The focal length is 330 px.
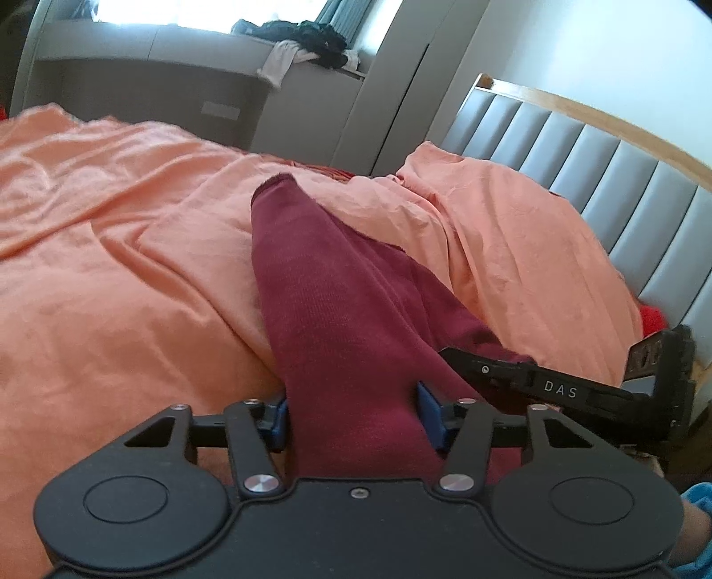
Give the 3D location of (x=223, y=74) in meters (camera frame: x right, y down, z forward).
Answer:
(-0.861, -1.457, 1.553)

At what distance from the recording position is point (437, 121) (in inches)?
71.30

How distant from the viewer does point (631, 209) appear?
0.750 meters

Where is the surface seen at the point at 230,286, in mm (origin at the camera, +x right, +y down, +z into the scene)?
(-80, -14, 192)

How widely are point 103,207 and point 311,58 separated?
154.2cm

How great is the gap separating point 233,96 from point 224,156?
1729 millimetres

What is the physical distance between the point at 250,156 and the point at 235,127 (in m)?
1.719

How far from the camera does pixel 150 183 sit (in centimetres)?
32.4

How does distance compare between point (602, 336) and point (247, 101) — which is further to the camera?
point (247, 101)

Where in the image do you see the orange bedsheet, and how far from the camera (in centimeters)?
(111, 250), 19.8 centimeters

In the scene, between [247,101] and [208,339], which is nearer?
[208,339]

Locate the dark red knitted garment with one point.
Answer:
(338, 285)

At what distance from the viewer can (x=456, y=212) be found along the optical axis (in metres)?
0.592

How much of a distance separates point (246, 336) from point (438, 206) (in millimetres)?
481

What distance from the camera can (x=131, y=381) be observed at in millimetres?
118

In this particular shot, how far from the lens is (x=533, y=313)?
1.328 ft

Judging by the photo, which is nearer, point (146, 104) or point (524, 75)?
point (524, 75)

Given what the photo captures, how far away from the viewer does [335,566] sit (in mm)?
43

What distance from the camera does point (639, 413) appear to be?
0.151m
